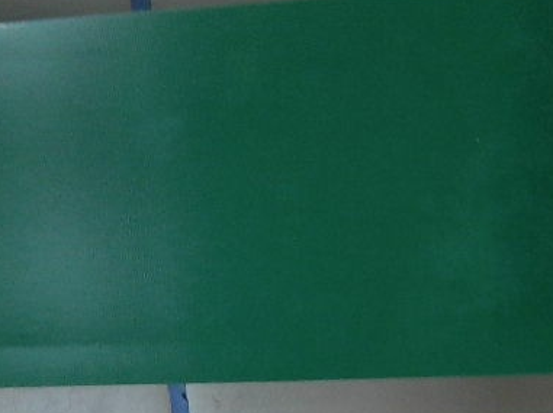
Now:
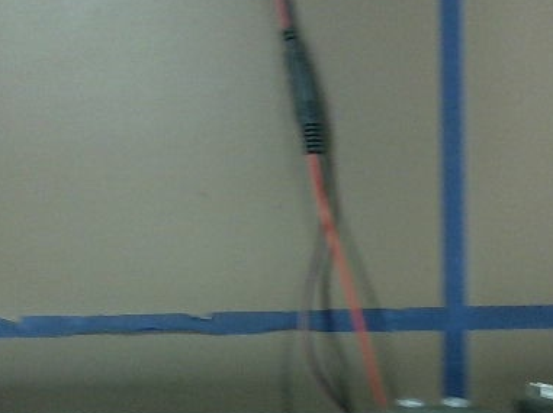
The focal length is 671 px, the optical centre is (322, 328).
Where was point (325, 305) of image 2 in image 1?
out of view
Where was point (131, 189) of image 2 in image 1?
out of view
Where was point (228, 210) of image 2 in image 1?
out of view
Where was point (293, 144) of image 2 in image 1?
out of view
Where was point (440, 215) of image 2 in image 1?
out of view
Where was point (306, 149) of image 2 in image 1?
out of view
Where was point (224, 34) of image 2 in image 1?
out of view
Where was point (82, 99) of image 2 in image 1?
out of view
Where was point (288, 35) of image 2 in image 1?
out of view
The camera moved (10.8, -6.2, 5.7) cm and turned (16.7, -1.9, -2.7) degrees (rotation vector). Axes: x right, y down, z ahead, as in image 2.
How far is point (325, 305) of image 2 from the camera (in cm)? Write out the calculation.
In image 1: out of view, so can't triangulate
Estimated depth ≈ 28.6 cm
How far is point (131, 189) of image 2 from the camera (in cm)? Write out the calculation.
In image 1: out of view, so can't triangulate
Estimated depth ≈ 30.5 cm
